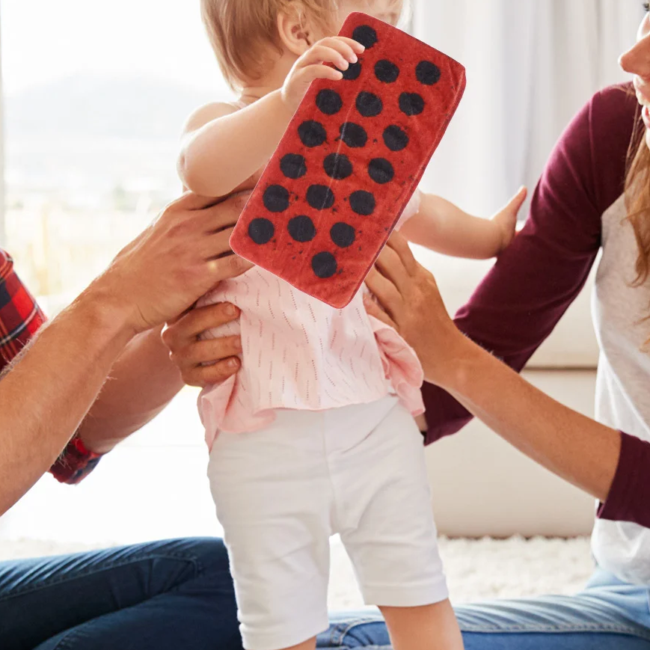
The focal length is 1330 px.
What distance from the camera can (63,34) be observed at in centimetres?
368

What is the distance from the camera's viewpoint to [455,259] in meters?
2.60

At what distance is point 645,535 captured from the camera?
55.9 inches

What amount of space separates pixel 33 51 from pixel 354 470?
2733 mm

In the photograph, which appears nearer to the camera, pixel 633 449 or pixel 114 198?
pixel 633 449

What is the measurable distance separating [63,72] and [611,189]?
2611mm

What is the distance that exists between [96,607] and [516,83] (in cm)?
236

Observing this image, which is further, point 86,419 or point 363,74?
point 86,419

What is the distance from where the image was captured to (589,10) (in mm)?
3434

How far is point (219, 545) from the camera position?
56.7 inches

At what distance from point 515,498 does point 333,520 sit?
1.30m

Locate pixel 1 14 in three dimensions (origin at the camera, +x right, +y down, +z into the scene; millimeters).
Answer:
(-802, -768, 3321)

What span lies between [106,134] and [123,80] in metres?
0.18

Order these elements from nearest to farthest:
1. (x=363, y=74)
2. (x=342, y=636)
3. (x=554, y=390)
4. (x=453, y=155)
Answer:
(x=363, y=74), (x=342, y=636), (x=554, y=390), (x=453, y=155)

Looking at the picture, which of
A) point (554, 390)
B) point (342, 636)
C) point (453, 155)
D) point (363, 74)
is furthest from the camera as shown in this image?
point (453, 155)

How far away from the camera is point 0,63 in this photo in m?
3.31

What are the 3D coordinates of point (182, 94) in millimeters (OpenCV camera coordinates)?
(-403, -648, 3780)

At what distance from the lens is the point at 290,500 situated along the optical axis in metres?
1.22

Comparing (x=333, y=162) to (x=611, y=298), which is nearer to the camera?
(x=333, y=162)

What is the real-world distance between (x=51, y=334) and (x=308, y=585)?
329 mm

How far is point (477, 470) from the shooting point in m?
2.49

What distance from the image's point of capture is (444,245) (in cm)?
139

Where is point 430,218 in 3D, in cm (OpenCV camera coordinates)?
(11, -11, 135)
